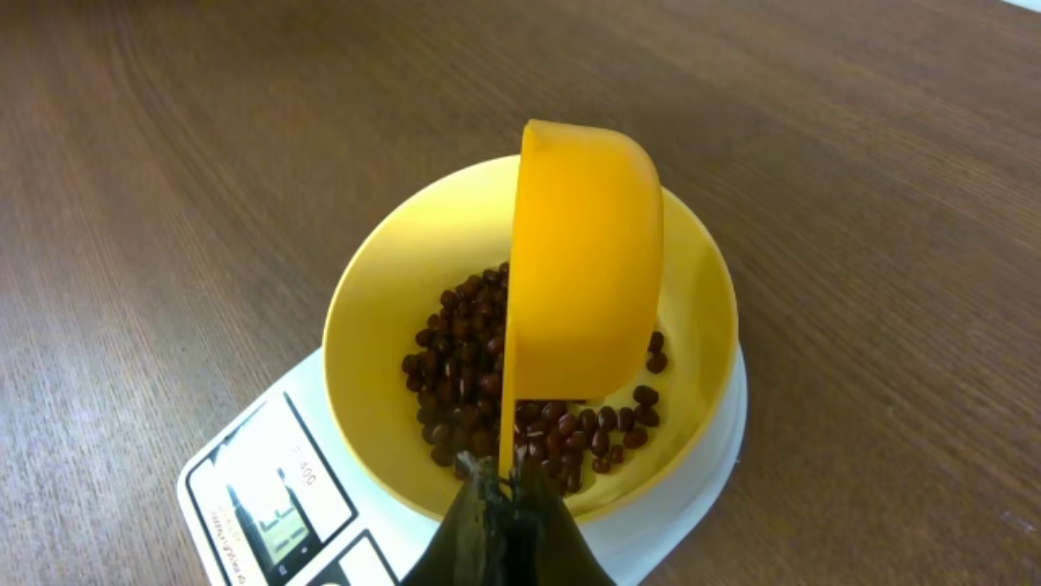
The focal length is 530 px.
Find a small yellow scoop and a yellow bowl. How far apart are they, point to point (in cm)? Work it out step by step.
Small yellow scoop: pixel (588, 214), depth ≈ 9.8 cm
Yellow bowl: pixel (439, 241), depth ≈ 19.3 cm
Offset across the image ≈ 4.1 cm
Depth offset = 19.3 - 9.8 = 9.5 cm
Straight-line distance = √(offset across the image² + depth offset²) = √(4.1² + 9.5²) = 10.3 cm
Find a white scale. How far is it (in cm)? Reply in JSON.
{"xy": [295, 520], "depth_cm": 20.0}
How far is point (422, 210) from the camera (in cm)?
18.3
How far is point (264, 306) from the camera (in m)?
0.280
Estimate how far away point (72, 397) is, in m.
0.272
